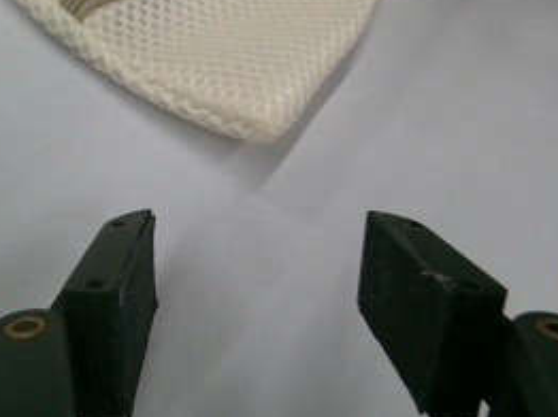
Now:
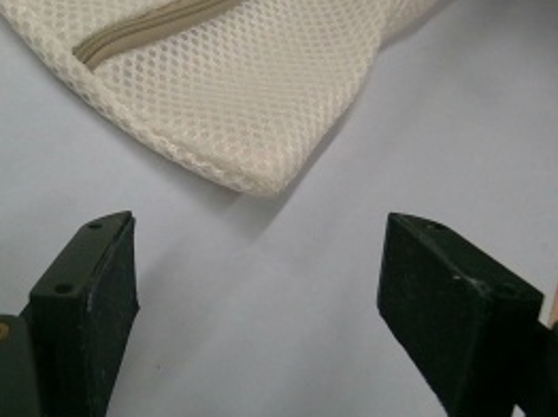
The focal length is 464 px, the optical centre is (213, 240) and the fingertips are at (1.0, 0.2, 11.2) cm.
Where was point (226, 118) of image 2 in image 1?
[223, 63]
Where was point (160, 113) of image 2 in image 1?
[154, 62]
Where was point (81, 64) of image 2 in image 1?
[70, 16]
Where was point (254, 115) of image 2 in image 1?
[251, 59]
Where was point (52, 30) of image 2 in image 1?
out of view
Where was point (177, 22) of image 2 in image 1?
out of view
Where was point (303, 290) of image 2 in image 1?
[310, 239]
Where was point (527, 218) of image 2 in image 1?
[552, 160]
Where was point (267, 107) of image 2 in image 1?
[265, 49]
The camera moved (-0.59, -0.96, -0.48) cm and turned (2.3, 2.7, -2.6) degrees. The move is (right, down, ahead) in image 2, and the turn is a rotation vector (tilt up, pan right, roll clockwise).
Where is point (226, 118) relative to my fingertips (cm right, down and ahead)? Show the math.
In image 1: (223, 63)
Lens distortion: small
Corrected for the turn = (223, 63) rotated by (-2.3, -2.7, 2.6) degrees = (209, 84)
Disparity in y = 84 - 118 = -34 px
Pixels from centre = 84 - 240 = -156 px
Depth = (focal length * move down - pixels from centre * move ahead) / disparity = (464 * (-0.96) - (-156) * (-0.48)) / (-34) = (-445.44 - 74.88) / (-34) = -520.32 / (-34) = 15.3 cm
Right of the camera = (x - centre x) * depth / focal length = (226 - 213) * 15.3 / 464 = 0.4 cm
Down from the camera = (y - centre y) * depth / focal length = (118 - 240) * 15.3 / 464 = -4.0 cm
Offset = (right, down, depth) - fingertips = (0.4, -4.0, 15.3) - (1.0, 0.2, 11.2) = (-0.6, -4.2, 4.1) cm
If I closed now, would that point be between the fingertips? no
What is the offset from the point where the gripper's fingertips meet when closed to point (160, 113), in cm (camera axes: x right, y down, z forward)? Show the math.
In image 1: (154, 62)
Lens distortion: small
Corrected for the turn = (154, 62) rotated by (-2.3, -2.7, 2.6) degrees = (140, 79)
Disparity in y = 79 - 113 = -34 px
Pixels from centre = 79 - 240 = -161 px
Depth = (focal length * move down - pixels from centre * move ahead) / disparity = (464 * (-0.96) - (-161) * (-0.48)) / (-34) = (-445.44 - 77.28) / (-34) = -522.72 / (-34) = 15.4 cm
Right of the camera = (x - centre x) * depth / focal length = (160 - 213) * 15.4 / 464 = -1.8 cm
Down from the camera = (y - centre y) * depth / focal length = (113 - 240) * 15.4 / 464 = -4.2 cm
Offset = (right, down, depth) - fingertips = (-1.8, -4.2, 15.4) - (1.0, 0.2, 11.2) = (-2.8, -4.4, 4.2) cm
If I closed now, would that point be between the fingertips? no
